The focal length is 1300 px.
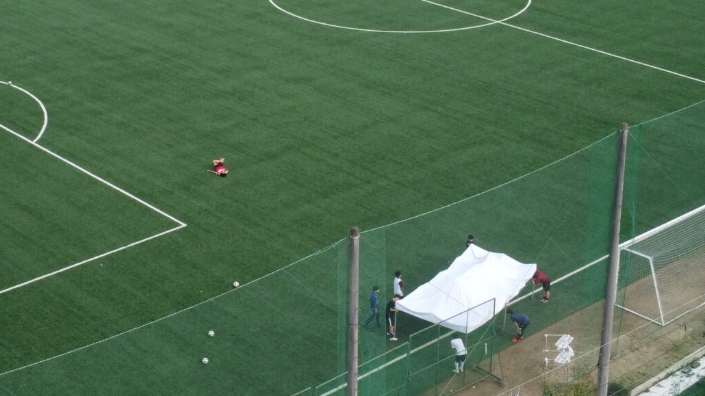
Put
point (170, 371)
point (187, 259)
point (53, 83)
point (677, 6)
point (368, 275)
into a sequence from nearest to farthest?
point (368, 275)
point (170, 371)
point (187, 259)
point (53, 83)
point (677, 6)

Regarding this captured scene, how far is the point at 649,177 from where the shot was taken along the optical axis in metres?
22.0

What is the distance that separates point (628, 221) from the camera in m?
22.3

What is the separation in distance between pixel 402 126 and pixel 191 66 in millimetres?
8160

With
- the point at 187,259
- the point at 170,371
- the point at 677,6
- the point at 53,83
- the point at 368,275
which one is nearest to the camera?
the point at 368,275

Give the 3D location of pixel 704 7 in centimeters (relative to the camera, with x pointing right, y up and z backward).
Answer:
(1226, 665, -4583)

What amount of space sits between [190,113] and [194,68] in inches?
149

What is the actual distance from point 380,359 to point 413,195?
514 inches

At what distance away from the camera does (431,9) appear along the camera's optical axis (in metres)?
45.6

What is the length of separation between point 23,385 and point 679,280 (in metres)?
11.3

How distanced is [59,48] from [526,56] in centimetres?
1489

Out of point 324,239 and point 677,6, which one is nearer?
point 324,239

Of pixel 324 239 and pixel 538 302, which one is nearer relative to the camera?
pixel 538 302

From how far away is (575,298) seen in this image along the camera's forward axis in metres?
20.4

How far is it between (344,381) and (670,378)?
264 inches

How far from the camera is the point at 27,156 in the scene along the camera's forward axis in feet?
109

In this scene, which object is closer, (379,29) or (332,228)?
(332,228)

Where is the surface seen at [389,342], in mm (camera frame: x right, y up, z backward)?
(507, -2031, -18485)

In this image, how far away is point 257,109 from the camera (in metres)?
36.6

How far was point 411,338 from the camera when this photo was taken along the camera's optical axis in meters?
18.9

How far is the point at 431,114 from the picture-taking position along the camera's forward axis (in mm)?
36102

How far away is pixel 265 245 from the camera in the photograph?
2896cm

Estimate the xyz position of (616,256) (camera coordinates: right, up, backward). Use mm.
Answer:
(3884, -858, -19511)
